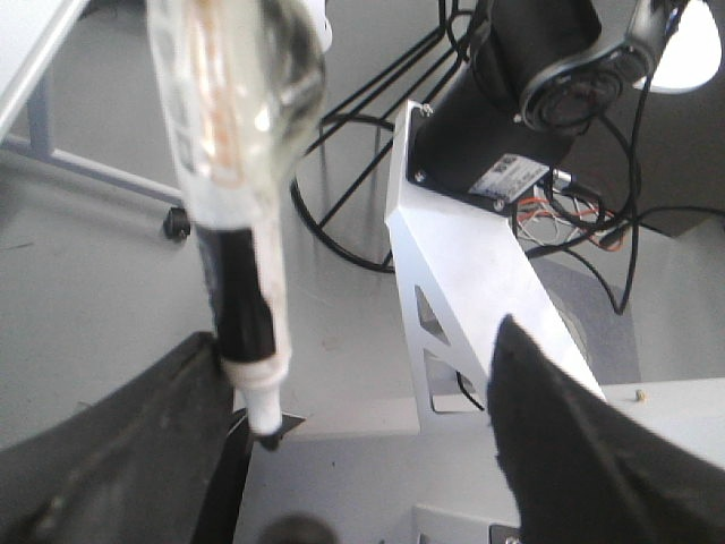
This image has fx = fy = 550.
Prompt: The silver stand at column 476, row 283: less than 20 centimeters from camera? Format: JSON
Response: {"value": false}

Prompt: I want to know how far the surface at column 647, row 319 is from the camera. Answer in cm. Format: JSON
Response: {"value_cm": 170.8}

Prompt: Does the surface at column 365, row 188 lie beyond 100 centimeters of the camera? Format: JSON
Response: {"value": true}

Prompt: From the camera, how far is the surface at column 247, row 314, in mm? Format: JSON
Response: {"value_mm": 100}

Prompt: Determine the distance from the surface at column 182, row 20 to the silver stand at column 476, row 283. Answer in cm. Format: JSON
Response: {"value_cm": 39.4}

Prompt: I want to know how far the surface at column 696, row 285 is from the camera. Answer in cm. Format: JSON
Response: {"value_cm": 189.1}

